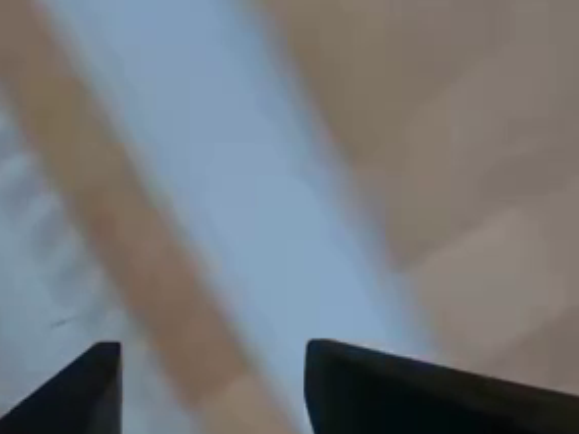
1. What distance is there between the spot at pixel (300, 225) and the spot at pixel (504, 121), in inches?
approx. 2.4 in
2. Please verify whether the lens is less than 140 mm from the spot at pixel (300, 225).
no
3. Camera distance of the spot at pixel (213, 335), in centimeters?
approx. 19.9 cm
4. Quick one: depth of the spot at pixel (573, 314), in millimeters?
approx. 211 mm
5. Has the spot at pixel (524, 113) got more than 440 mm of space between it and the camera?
no
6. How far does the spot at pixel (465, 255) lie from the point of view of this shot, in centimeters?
approx. 20.2 cm
